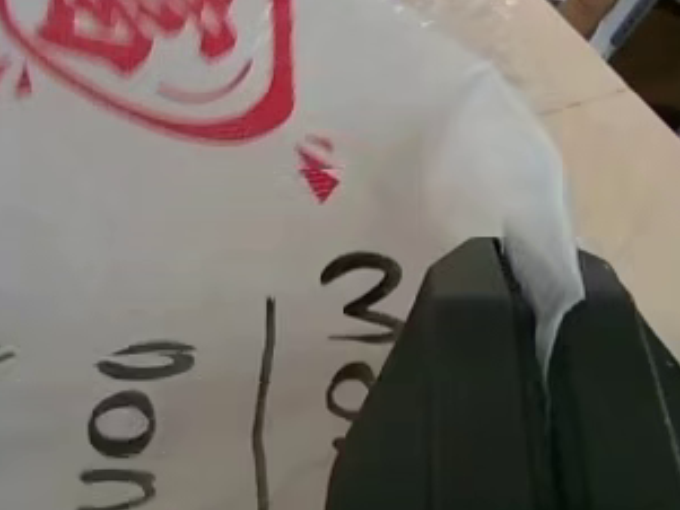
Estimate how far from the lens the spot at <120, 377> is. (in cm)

~11.0 cm

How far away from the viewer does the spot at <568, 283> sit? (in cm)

~8.2 cm

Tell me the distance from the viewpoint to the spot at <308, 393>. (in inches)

~4.2 in

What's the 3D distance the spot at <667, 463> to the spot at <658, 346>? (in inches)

~0.5 in

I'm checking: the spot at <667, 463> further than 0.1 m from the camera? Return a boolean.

false

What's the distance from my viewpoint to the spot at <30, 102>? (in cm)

~13.1 cm

